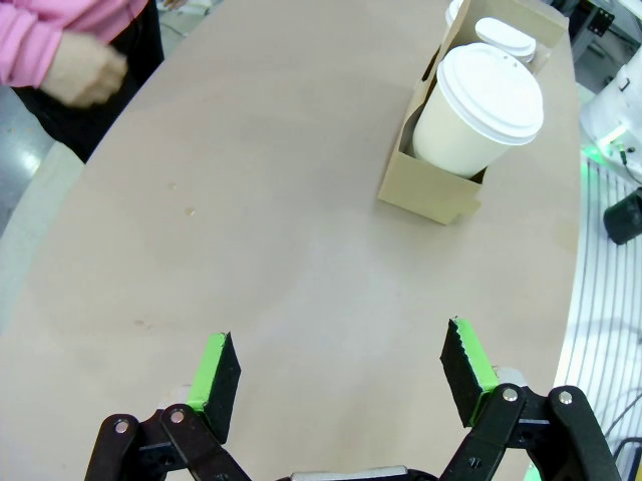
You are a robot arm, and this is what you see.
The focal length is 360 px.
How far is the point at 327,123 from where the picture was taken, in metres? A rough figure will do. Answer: 0.42
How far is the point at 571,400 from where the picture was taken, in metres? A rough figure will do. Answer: 0.08
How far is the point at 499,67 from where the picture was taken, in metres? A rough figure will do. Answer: 0.23
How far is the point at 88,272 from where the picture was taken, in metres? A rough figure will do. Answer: 0.35
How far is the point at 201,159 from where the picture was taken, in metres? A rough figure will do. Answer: 0.40
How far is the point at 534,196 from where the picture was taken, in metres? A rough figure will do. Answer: 0.40
